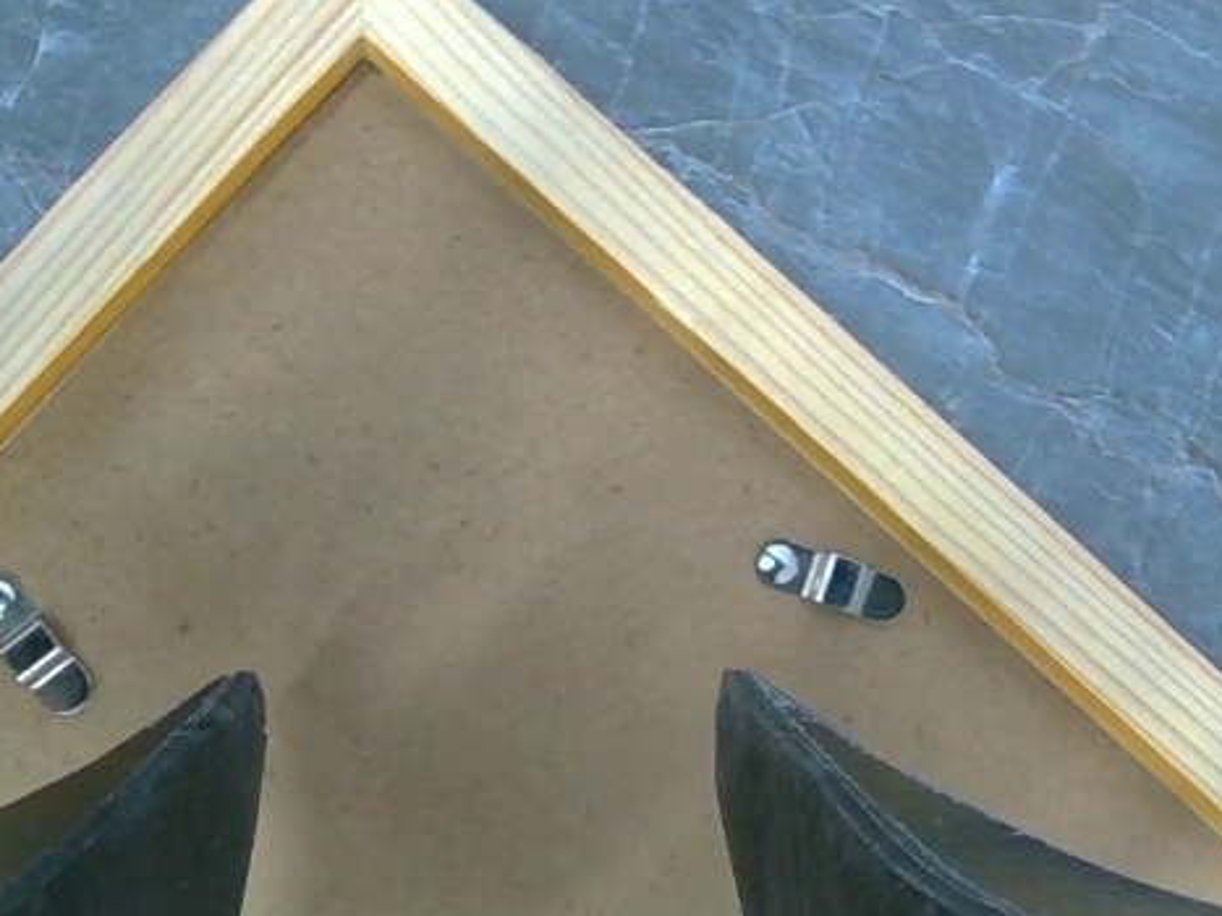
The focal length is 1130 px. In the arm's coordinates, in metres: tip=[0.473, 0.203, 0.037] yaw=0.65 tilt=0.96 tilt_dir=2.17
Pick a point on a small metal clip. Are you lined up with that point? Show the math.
Small metal clip: at (51, 673)
Going straight down, the gripper lands at: (480, 692)
Offset right in the picture ~ -0.062 m
Offset up in the picture ~ 0.003 m
Picture right, in the arm's axes = (cos(yaw), sin(yaw)) = (cos(0.65), sin(0.65)) = (0.796, 0.605)
Picture up, in the arm's axes = (-sin(yaw), cos(yaw)) = (-0.605, 0.796)
Move = offset right * picture right + offset up * picture up = -0.062 * (0.796, 0.605) + 0.003 * (-0.605, 0.796) = (-0.051, -0.035) m
Goal = tip + move = (0.473, 0.203) + (-0.051, -0.035) = (0.422, 0.168) m
Distance to move = sqrt((-0.051)**2 + (-0.035)**2) = 0.062 m
Lined up (within 0.02 m)? 0.062 >= 0.02, so no
